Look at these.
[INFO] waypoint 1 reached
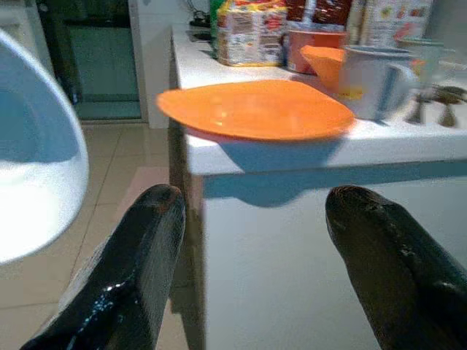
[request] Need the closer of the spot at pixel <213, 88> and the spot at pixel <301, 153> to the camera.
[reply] the spot at pixel <301, 153>
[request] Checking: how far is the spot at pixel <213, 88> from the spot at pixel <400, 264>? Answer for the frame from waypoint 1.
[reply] 38.1 cm
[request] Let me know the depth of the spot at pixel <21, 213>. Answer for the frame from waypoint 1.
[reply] 19.7 cm
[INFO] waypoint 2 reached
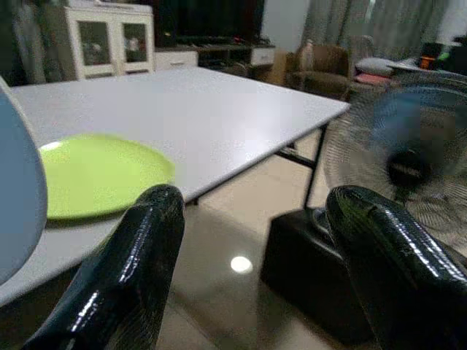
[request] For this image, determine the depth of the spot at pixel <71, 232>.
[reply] 29.3 cm
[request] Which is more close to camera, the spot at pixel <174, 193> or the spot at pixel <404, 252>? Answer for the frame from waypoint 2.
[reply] the spot at pixel <404, 252>
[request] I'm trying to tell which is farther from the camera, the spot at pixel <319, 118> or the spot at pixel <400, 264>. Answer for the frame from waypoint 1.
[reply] the spot at pixel <319, 118>
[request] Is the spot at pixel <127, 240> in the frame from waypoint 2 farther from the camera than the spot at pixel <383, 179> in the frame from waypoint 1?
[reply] no
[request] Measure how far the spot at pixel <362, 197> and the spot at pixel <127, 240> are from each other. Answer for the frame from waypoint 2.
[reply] 6.2 cm
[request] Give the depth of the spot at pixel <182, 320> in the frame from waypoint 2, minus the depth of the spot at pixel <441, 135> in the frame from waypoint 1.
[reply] 58.1 cm
